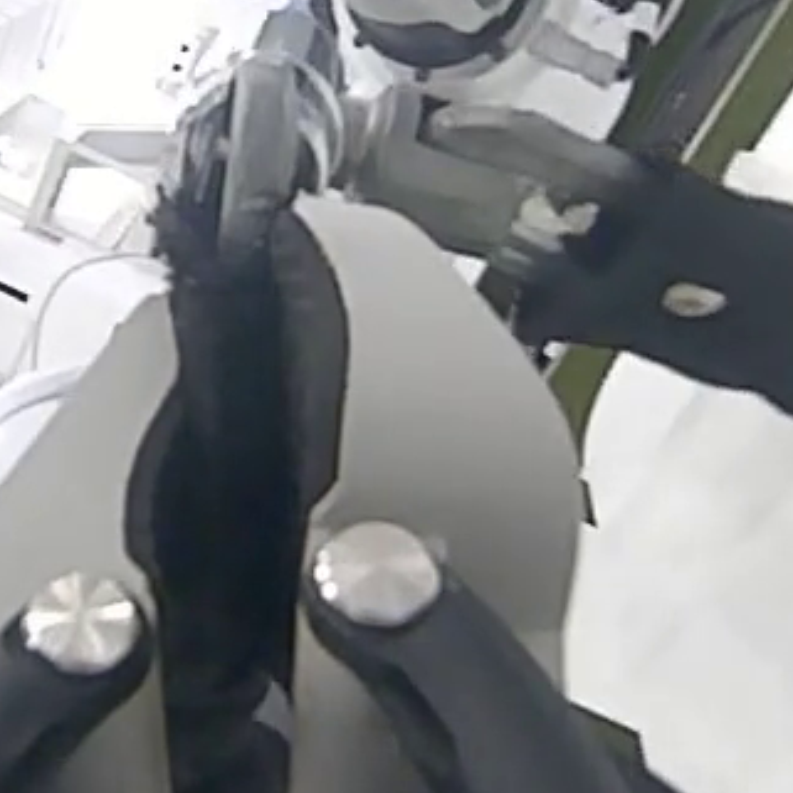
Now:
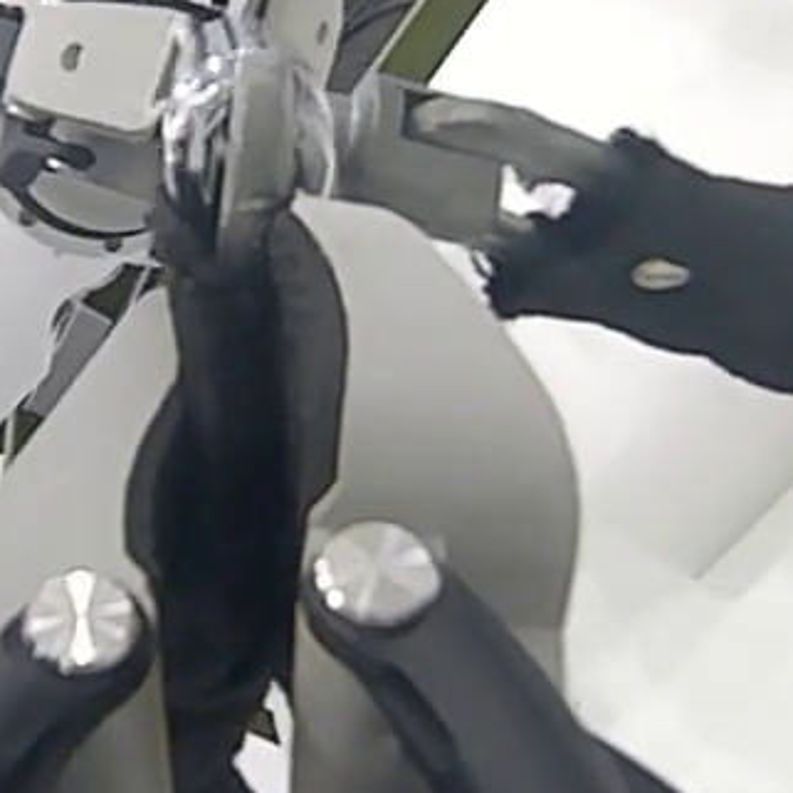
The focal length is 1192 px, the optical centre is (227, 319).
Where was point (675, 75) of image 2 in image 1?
out of view
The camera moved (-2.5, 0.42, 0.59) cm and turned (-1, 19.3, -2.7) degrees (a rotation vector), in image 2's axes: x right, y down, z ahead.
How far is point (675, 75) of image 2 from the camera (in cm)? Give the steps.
In image 1: out of view, so can't triangulate
Depth by eye ~ 41.2 cm
